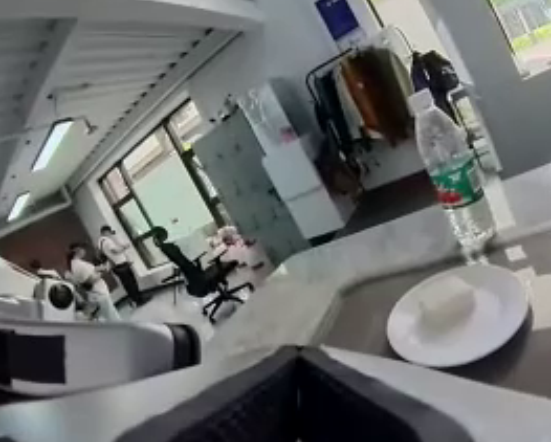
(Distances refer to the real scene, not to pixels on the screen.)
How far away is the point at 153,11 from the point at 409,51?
2.218m

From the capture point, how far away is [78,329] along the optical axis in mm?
122

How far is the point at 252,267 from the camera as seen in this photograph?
12.177ft

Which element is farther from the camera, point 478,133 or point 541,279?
point 478,133

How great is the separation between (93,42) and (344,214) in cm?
287.3

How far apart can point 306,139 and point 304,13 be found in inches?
52.68

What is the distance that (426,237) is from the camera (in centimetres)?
50.8

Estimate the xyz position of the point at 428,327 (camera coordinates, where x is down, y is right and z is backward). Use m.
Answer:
(0.121, 0.167, -0.320)

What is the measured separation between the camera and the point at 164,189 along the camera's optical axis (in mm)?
4986

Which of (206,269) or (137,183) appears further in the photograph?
(137,183)

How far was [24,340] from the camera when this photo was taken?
4.57 inches

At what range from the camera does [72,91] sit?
9.513 feet

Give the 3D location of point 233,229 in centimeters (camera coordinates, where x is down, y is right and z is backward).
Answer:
(11.6, -56.9, -427.8)

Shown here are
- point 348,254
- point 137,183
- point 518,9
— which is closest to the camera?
point 348,254

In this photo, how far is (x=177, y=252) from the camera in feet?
10.552

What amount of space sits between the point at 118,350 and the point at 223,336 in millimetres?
490

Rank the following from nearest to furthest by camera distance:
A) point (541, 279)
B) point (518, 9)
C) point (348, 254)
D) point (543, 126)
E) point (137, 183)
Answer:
point (541, 279)
point (348, 254)
point (543, 126)
point (518, 9)
point (137, 183)

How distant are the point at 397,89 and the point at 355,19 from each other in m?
0.883

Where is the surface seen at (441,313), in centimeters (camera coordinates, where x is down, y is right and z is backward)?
(10.2, 17.5, -30.8)

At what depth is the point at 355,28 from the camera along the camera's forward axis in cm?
267.5

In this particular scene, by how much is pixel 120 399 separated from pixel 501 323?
12.94 inches

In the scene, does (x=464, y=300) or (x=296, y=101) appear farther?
(x=296, y=101)

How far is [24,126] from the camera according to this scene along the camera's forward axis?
259.5 cm
